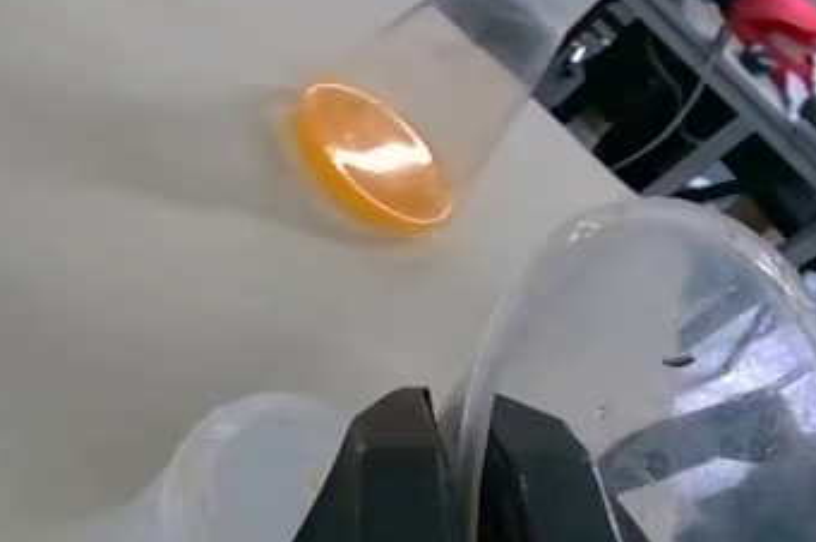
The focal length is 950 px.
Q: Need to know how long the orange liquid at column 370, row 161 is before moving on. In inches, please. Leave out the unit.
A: 3.6
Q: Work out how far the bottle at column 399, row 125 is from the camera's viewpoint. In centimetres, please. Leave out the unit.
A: 47.4
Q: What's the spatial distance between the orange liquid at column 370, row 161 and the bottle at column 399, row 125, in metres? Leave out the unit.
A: 0.031
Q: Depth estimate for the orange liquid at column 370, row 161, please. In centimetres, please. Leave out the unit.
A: 45.7
